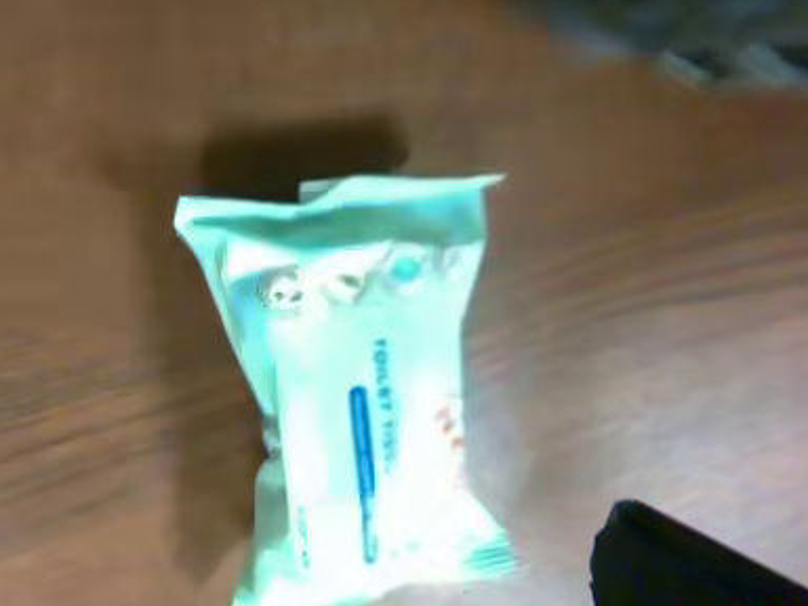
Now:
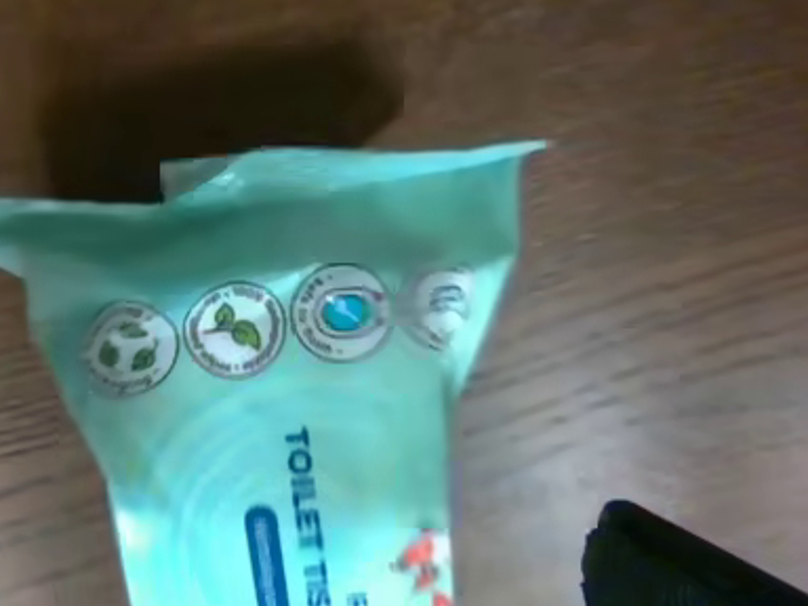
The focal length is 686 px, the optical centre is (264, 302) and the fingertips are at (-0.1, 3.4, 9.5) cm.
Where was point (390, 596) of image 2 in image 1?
[429, 439]
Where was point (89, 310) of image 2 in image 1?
[265, 266]
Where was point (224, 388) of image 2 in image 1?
[340, 313]
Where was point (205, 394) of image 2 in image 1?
[330, 317]
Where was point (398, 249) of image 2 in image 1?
[428, 234]
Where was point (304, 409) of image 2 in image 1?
[383, 326]
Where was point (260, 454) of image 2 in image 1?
[359, 352]
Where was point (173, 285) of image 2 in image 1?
[309, 252]
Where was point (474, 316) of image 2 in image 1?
[468, 274]
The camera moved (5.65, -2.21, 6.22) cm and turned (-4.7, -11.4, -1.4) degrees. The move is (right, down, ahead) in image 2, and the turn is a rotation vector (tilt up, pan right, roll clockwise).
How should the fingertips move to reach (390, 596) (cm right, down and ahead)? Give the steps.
Same point in image 1: (429, 439)
Lens distortion: small
With the camera's turn undone = (429, 439) rotated by (4.7, 11.4, 1.4) degrees = (576, 395)
Shift in y = 395 − 596 = -201 px
Pixels from centre = 395 − 302 = 93 px
Depth = (focal length × move down − pixels from centre × move ahead) ÷ shift = (686 × (-2.21) − 93 × 6.22) ÷ (-201) = (-1516.06 − 578.46) ÷ (-201) = -2094.52 ÷ (-201) = 10.4 cm
Right of the camera = (x − centre x) × depth ÷ focal length = (390 − 264) × 10.4 ÷ 686 = 1.9 cm
Down from the camera = (y − centre y) × depth ÷ focal length = (596 − 302) × 10.4 ÷ 686 = 4.5 cm
From the fingertips = (right, down, depth) − fingertips = (1.9, 4.5, 10.4) − (-0.1, 3.4, 9.5) = (2.0, 1.1, 0.9) cm
Between the fingers? maybe
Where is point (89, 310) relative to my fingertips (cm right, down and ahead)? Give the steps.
Same point in image 1: (265, 266)
Lens distortion: small
With the camera's turn undone = (265, 266) rotated by (4.7, 11.4, 1.4) degrees = (406, 209)
Shift in x = 406 − 89 = 317 px
Pixels from centre = 406 − 264 = 142 px
Depth = (focal length × move right − pixels from centre × move ahead) ÷ shift = (686 × 5.65 − 142 × 6.22) ÷ 317 = (3875.9 − 883.24) ÷ 317 = 2992.66 ÷ 317 = 9.4 cm
Right of the camera = (x − centre x) × depth ÷ focal length = (89 − 264) × 9.4 ÷ 686 = -2.4 cm
Down from the camera = (y − centre y) × depth ÷ focal length = (310 − 302) × 9.4 ÷ 686 = 0.1 cm
From the fingertips = (right, down, depth) − fingertips = (-2.4, 0.1, 9.4) − (-0.1, 3.4, 9.5) = (-2.3, -3.3, -0.1) cm
Between the fingers? no
